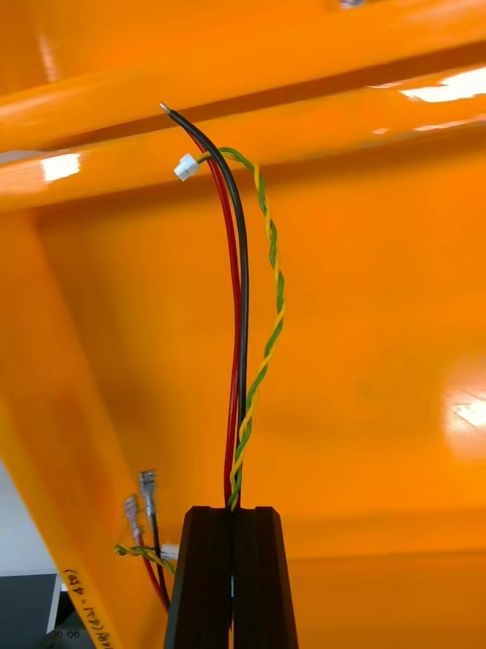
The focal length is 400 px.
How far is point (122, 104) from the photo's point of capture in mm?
121

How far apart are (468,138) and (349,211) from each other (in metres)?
0.06

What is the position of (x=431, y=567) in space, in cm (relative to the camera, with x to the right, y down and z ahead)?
(13.1, 16.2, 26.3)

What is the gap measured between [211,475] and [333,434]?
8.4 cm

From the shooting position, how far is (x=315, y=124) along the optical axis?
119 mm

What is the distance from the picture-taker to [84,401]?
23.6 cm

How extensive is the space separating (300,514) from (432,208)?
8.12 inches

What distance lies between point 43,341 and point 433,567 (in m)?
0.28

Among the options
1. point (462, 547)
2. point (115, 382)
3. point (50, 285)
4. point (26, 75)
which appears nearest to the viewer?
point (26, 75)

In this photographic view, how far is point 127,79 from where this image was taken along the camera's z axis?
11.8 centimetres

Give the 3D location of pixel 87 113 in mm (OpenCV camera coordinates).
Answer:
(-45, -65, 122)

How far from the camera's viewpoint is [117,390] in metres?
0.24

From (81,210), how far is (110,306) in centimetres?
5.2

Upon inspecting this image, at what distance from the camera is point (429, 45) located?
0.11 m

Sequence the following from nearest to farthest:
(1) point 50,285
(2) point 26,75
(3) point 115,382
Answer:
(2) point 26,75, (1) point 50,285, (3) point 115,382

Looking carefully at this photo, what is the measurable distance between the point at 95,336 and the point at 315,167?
147 millimetres

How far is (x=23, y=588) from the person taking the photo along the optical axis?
60.3cm

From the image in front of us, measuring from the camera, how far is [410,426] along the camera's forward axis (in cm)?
23.5

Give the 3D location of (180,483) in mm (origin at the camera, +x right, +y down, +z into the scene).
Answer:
(-36, 106, 266)

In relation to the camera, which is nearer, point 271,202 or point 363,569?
point 271,202

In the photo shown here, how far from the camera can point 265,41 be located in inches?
4.37

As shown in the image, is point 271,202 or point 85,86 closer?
point 85,86
